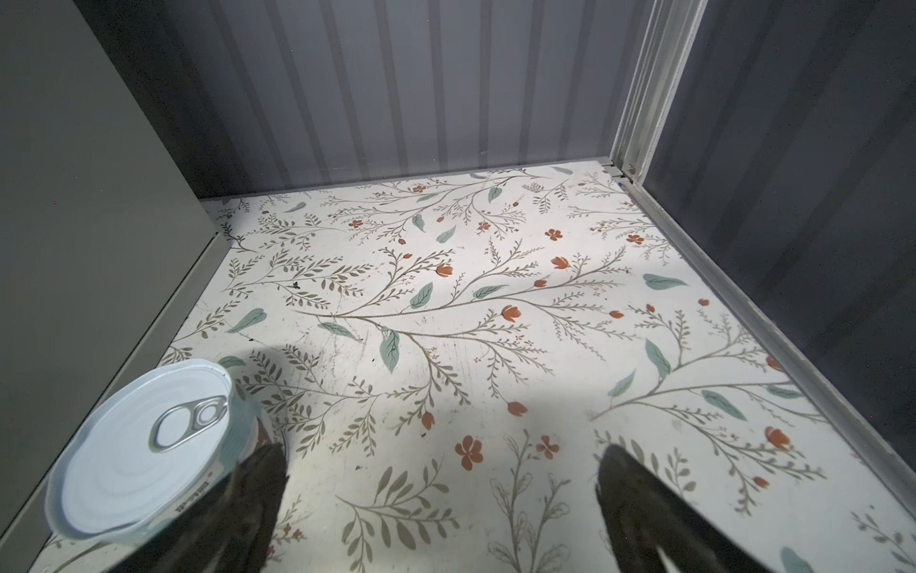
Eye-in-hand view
How far does the TCP still need to travel forward to reach the level of the can seen at 173,430? No need to be exact.
Answer: 4 centimeters
Operator check: the can seen at 173,430 left or right of TCP?
Answer: Left
